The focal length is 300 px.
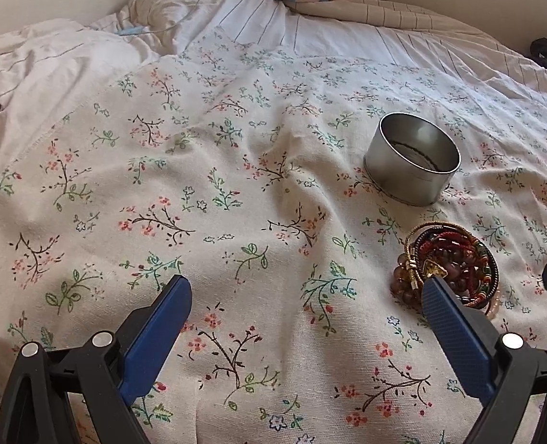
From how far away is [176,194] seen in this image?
0.25 metres

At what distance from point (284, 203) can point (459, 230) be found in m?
0.16

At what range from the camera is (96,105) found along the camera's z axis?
26.5cm

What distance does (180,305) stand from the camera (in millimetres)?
108

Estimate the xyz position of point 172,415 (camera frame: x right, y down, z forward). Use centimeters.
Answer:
(-5.8, 10.8, 13.2)

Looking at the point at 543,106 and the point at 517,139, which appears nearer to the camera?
the point at 517,139

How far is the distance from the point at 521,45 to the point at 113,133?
56.15 inches

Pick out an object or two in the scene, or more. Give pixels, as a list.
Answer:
- round open metal tin (413, 158)

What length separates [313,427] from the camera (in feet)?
0.43

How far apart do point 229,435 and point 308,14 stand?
1.03 m

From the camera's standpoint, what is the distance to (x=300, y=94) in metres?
0.41

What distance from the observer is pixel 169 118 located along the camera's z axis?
1.117ft

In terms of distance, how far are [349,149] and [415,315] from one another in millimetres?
198

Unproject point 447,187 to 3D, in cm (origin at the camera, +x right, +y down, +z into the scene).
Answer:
(20.3, -3.8, 30.1)

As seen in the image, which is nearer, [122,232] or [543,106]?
[122,232]

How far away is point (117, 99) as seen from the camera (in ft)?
0.96

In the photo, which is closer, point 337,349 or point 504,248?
point 337,349

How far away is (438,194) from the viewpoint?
27.1cm
